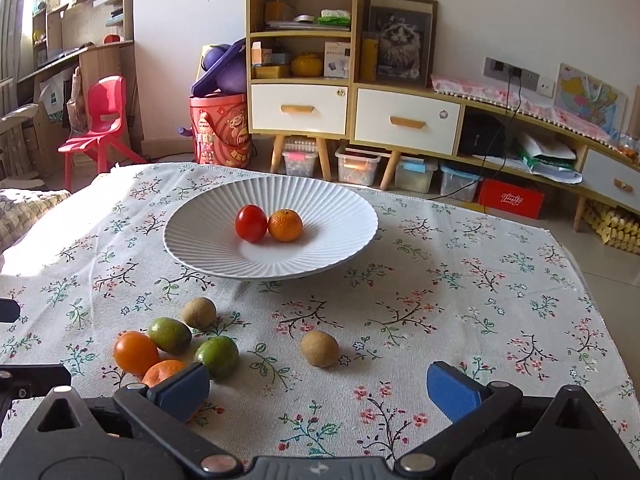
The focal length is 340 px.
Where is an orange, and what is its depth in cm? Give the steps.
Pixel: (283, 224)
Edges: (267, 225), (302, 225)
Size in the image = 302 - 267 = 35 px
True size ≈ 3.5 cm
Distance = focal length * true size / size in the image = 340 * 3.5 / 35 = 34.0 cm
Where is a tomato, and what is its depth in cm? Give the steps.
Pixel: (251, 222)
Edges: (251, 204), (251, 242)
Size in the image = 242 - 204 = 38 px
True size ≈ 3.9 cm
Distance = focal length * true size / size in the image = 340 * 3.9 / 38 = 34.9 cm
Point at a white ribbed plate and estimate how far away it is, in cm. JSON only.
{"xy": [339, 220], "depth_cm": 34.6}
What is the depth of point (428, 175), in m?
1.19
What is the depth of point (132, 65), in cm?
128.6
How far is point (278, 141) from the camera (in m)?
1.21
